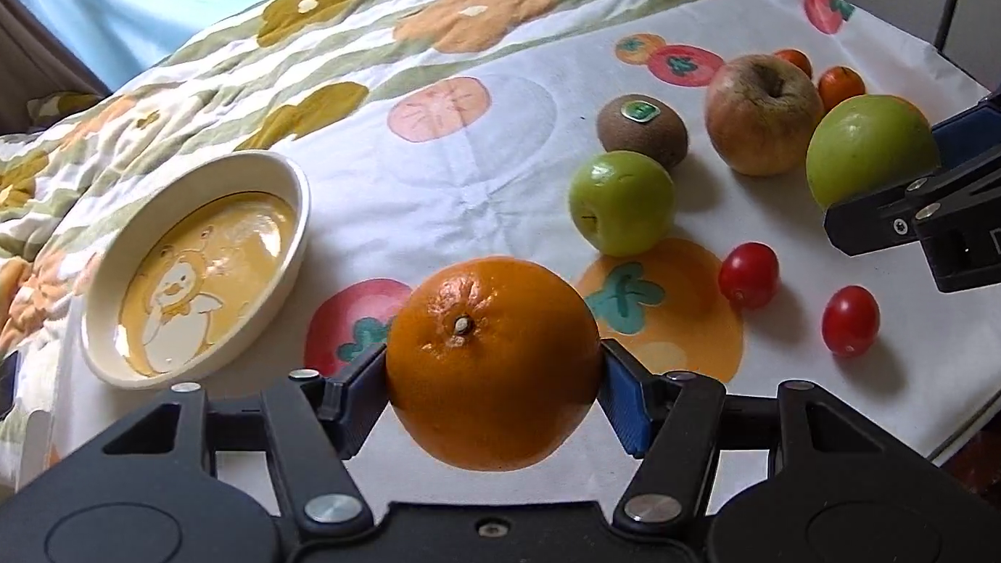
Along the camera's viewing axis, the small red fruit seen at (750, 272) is 23.5 centimetres out.
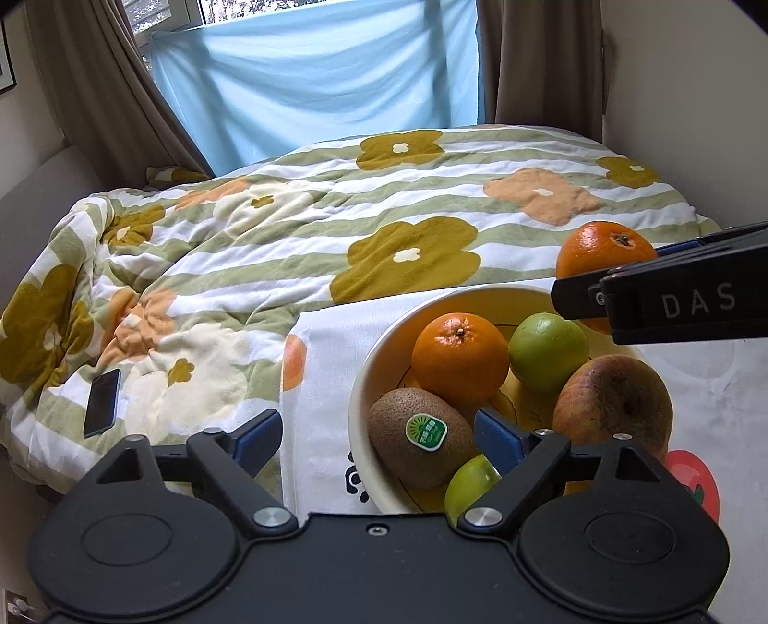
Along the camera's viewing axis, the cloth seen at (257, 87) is 112.3 centimetres out.
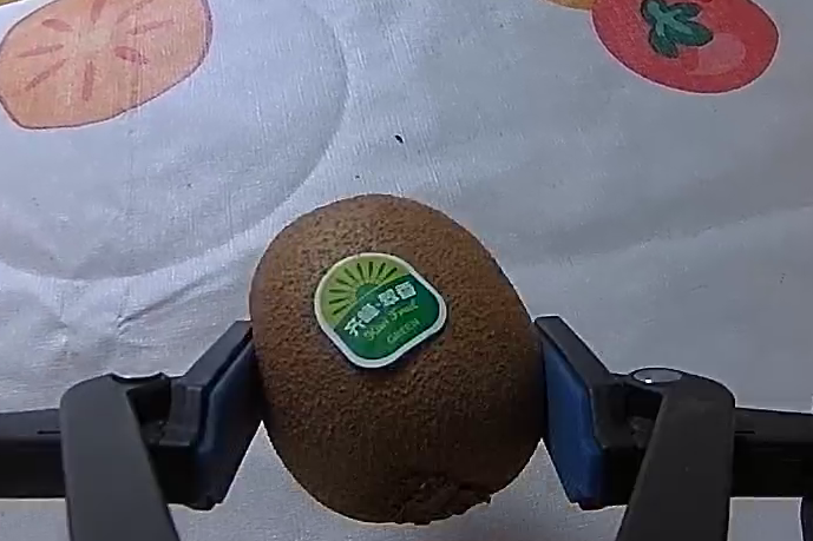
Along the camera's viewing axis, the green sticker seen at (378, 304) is 13.1 centimetres out.
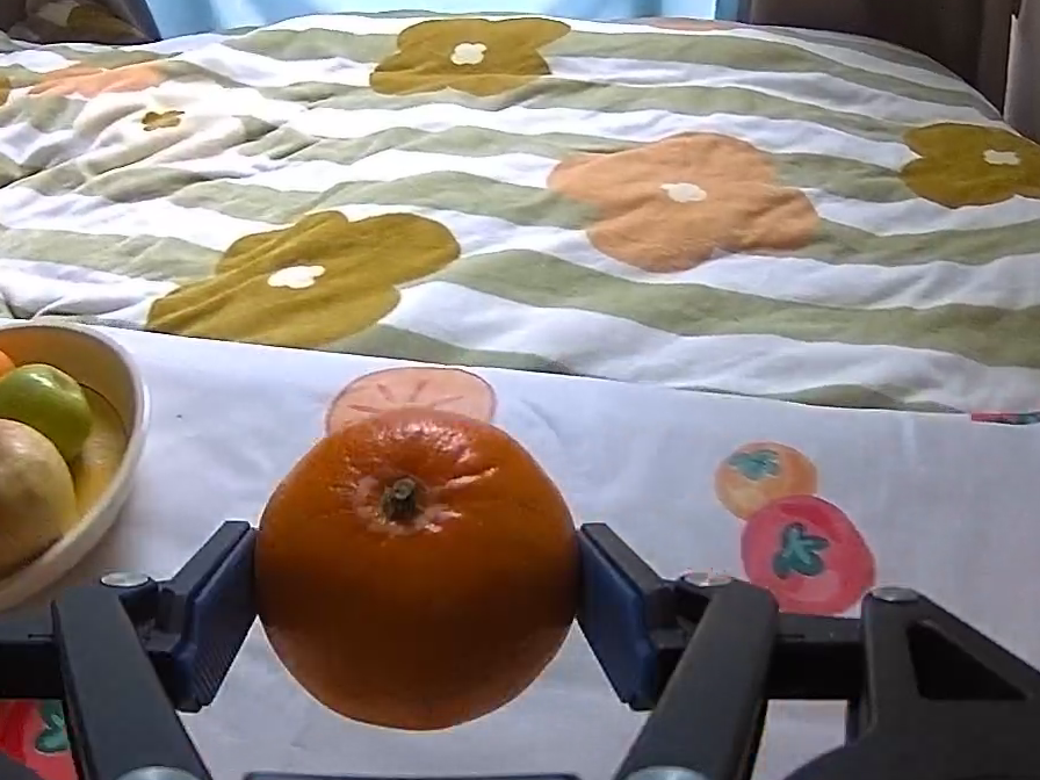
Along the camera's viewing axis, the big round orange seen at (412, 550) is 11.7 centimetres out.
